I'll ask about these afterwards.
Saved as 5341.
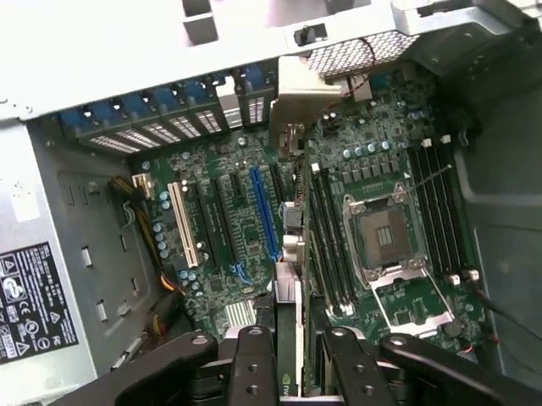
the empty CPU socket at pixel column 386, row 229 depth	35.0 centimetres
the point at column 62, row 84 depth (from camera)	18.8 centimetres
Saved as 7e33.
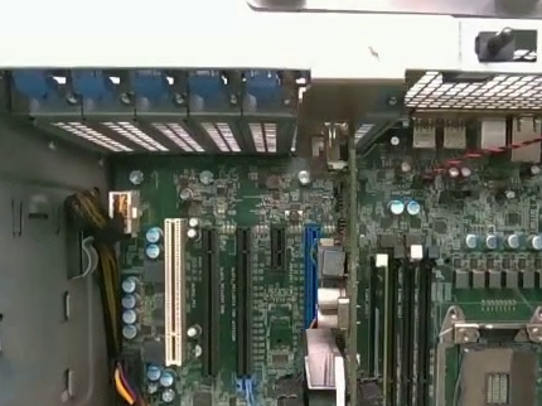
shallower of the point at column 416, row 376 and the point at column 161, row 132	the point at column 161, row 132
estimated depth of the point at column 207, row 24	15.3 centimetres
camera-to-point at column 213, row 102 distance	19.4 centimetres
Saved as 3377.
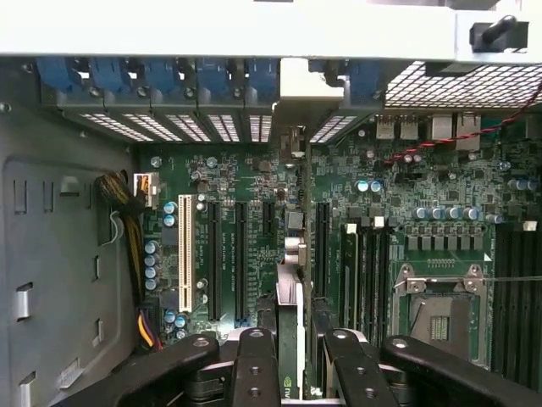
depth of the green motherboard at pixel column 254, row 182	25.5 centimetres
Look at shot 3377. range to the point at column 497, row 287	26.0 centimetres
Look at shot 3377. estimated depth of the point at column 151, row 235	25.3 centimetres
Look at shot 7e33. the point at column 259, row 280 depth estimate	29.9 centimetres
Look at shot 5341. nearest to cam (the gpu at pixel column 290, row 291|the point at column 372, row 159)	the gpu at pixel column 290, row 291
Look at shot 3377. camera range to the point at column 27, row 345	13.8 centimetres
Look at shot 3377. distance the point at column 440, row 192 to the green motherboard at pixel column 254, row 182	14.5 centimetres
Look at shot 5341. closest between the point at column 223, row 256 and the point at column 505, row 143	the point at column 505, row 143
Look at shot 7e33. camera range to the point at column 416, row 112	27.1 centimetres
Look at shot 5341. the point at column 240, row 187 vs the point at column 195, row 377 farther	the point at column 240, row 187
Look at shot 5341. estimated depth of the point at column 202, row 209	33.8 centimetres
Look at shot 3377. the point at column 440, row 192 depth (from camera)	26.0 centimetres
